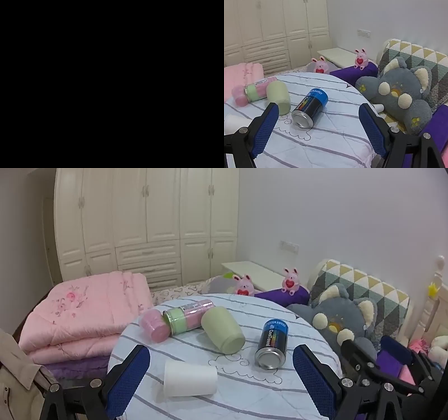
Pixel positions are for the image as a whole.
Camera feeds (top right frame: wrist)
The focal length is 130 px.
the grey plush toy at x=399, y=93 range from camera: 640 mm.
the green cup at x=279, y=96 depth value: 357 mm.
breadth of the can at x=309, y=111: 57 mm.
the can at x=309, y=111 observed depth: 299 mm.
